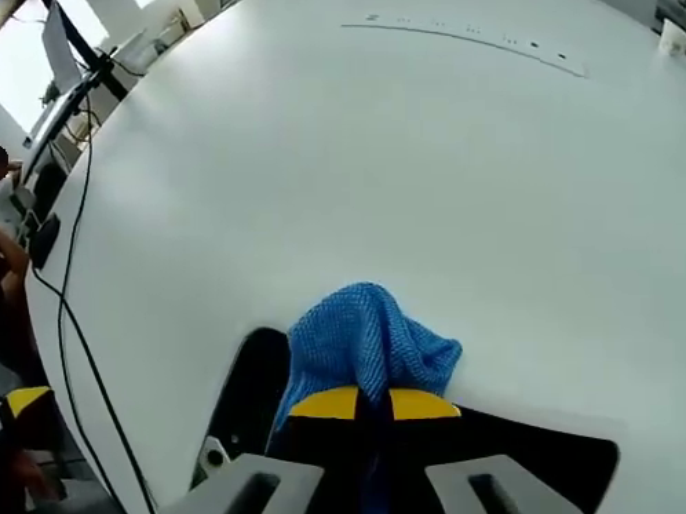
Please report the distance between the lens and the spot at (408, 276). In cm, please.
15.0
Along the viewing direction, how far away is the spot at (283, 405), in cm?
12.5
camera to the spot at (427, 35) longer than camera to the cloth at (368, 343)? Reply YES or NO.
YES
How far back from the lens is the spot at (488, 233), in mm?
149
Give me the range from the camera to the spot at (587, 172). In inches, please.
5.8
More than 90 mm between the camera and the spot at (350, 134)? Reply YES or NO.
YES
